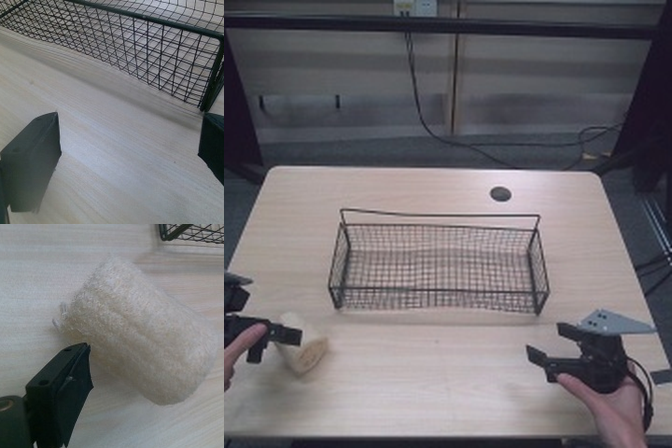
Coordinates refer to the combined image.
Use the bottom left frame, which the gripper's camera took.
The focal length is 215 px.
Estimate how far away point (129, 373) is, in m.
0.119
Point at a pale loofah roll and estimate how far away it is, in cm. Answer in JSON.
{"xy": [140, 347], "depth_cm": 10.9}
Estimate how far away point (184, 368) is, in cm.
10.9
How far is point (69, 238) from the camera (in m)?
0.150
